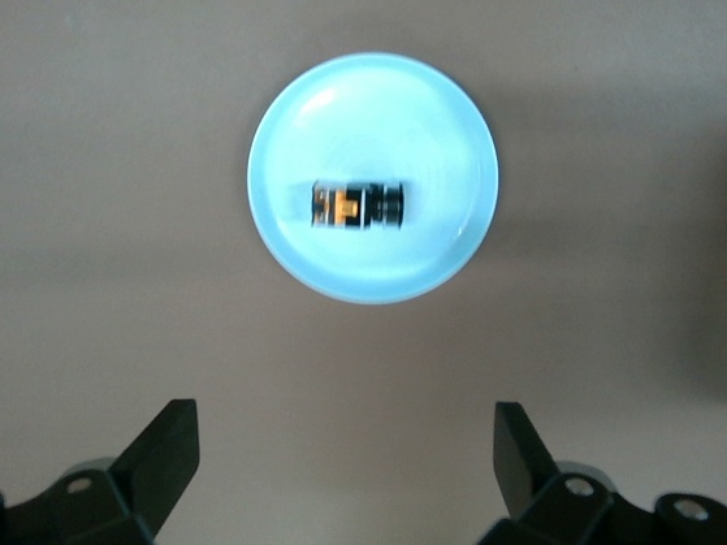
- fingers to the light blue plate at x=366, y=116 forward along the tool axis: 223 millimetres.
